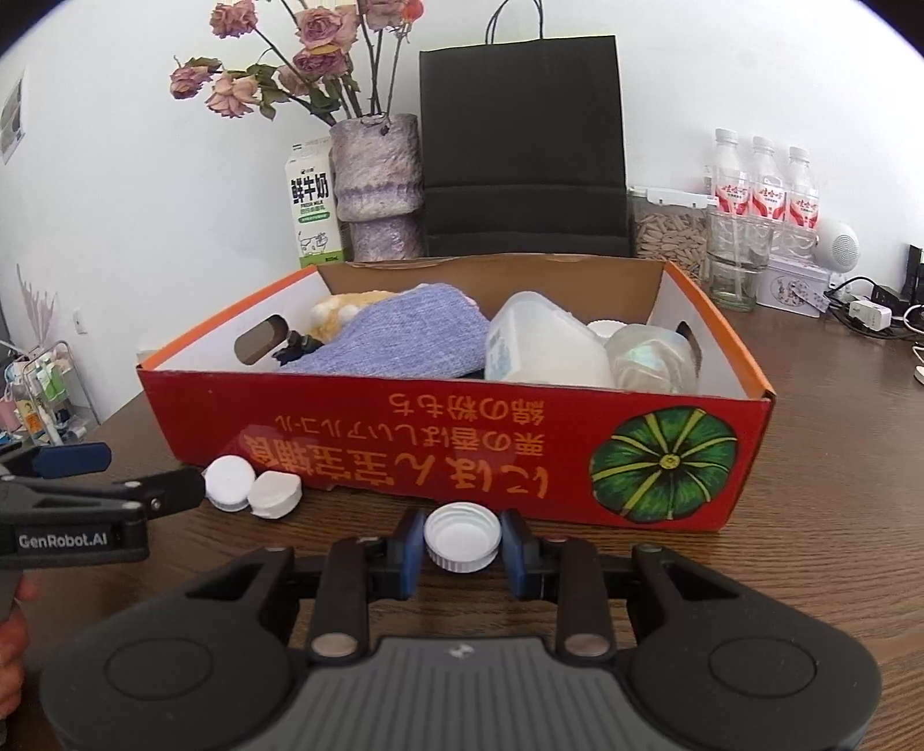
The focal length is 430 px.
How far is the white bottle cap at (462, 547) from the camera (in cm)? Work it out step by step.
Actual span: about 2.3 cm
Endpoints: (462, 502), (462, 573)
Apparent span = 573 - 502 = 71 px
Distance from the camera = focal length * actual span / apparent span = 430 * 2.3 / 71 = 13.9 cm
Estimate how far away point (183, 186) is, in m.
0.68
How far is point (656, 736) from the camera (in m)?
0.04
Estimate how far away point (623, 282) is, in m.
0.33
